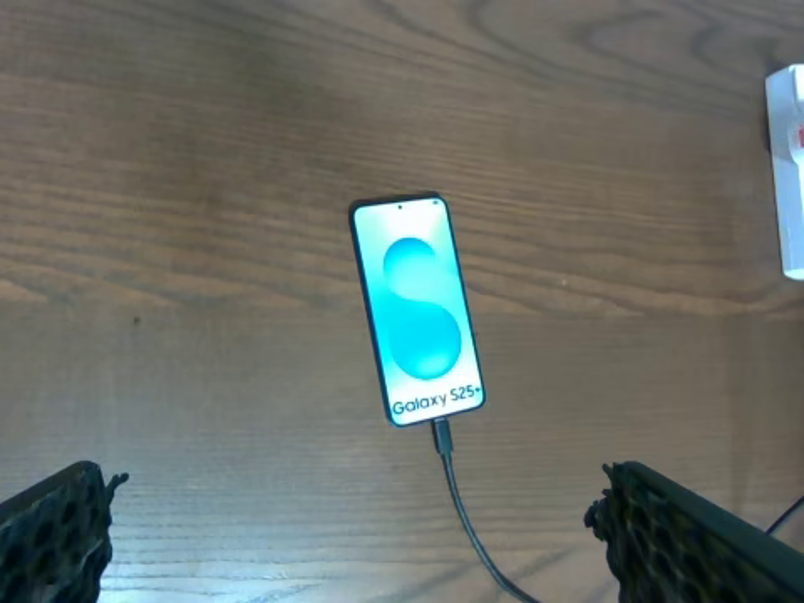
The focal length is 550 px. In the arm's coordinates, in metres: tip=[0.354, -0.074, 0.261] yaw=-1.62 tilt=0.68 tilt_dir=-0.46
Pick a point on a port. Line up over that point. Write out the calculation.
Port: at (438, 421)
Where the gripper would land: (220, 415)
Offset right in the picture ≈ 0.150 m
Offset up in the picture ≈ -0.005 m
Picture right, in the arm's axes = (cos(yaw), sin(yaw)) = (cos(-1.62), sin(-1.62)) = (-0.049, -0.999)
Picture up, in the arm's axes = (-sin(yaw), cos(yaw)) = (0.999, -0.049)
Move = offset right × picture right + offset up × picture up = 0.150 × (-0.049, -0.999) + (-0.005) × (0.999, -0.049) = (-0.012, -0.150) m
New position = tip + move = (0.354, -0.074) + (-0.012, -0.150) = (0.342, -0.224) m
Length of the move = √((-0.012)² + (-0.150)²) = 0.150 m
Lined up already (within 0.02 m)? 0.150 ≥ 0.02, so no
